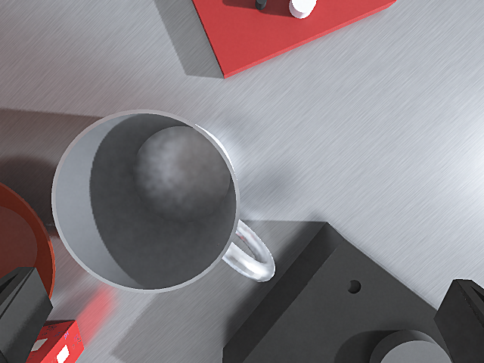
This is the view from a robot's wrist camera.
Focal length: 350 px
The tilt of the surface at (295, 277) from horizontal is 90°.
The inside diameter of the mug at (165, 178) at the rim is 8.0cm.
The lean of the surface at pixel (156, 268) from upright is 2°.
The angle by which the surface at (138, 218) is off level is 88°.
